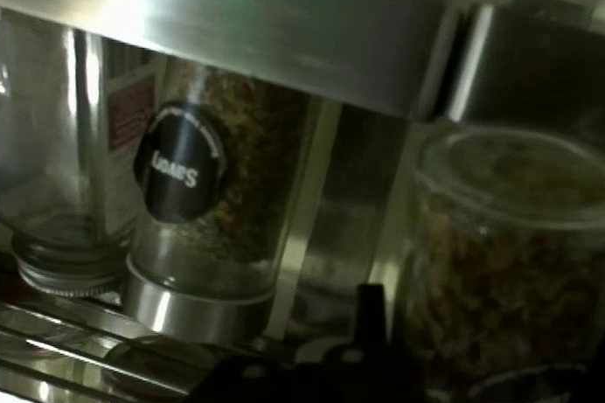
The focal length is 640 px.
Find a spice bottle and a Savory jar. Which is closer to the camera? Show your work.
Spice bottle: at (516, 287), depth ≈ 12.0 cm
Savory jar: at (217, 182), depth ≈ 16.1 cm
Comparison: 12.0 < 16.1
Closer to the camera: spice bottle
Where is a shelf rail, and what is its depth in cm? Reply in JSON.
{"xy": [279, 24], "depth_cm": 13.7}
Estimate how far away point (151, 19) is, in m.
0.14
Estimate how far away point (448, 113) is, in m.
0.14
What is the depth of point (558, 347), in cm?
12.7
